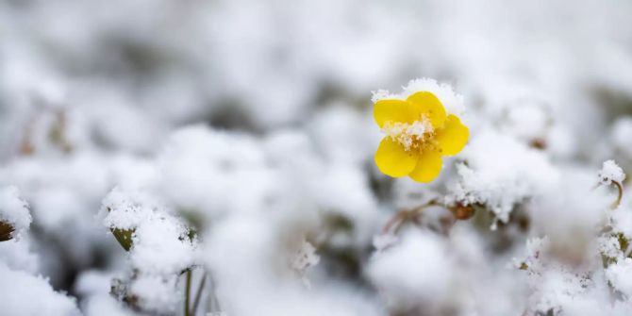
1. Longest side of the flower center at (411, 134) — how long in inches?
~0.5 inches
2. What's the actual width across the yellow flower at (417, 136) in inches?
~0.8 inches
3. Find the depth of the flower center at (411, 134). I need it in inches.
~6.9 inches
4. Please report the distance between the lens and the yellow flower at (417, 136). I need it in inches.
~6.9 inches
5. Tell me the distance between the yellow petal at (392, 111) and the flower center at (411, 134). I need it in inches.
~0.3 inches
6. How far is the yellow petal at (392, 111) from me, looking through this camera in inches?
~6.8 inches
